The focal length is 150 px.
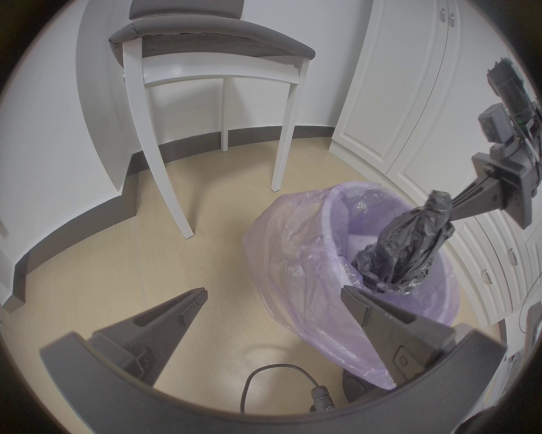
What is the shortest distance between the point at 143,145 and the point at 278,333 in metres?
0.41

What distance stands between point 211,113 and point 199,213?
1.533 feet

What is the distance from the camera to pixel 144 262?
11.51 inches

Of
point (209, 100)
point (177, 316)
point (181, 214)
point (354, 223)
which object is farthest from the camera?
point (209, 100)

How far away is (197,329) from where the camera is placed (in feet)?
0.77

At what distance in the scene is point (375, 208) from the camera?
0.22 meters

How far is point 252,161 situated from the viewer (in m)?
0.64

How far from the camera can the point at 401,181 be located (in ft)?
1.83

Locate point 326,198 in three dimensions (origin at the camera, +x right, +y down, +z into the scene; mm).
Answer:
(67, -23, 166)

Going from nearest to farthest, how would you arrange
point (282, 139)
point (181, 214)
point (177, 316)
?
1. point (177, 316)
2. point (181, 214)
3. point (282, 139)

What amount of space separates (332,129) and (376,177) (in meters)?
0.64

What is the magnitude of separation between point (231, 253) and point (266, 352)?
0.24m

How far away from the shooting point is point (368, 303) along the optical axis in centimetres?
6.1

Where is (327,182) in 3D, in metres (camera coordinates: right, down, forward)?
(0.257, -0.161, 0.630)

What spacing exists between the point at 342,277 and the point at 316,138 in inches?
46.28

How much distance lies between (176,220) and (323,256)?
31.3 centimetres

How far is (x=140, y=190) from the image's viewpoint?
44.1 cm

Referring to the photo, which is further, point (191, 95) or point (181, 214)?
point (191, 95)

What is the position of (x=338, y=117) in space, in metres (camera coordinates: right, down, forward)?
(0.558, -0.823, 0.992)

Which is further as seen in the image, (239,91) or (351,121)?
(351,121)

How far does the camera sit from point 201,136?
581 mm

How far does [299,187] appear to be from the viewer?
570 millimetres

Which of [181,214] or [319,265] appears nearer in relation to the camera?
[319,265]
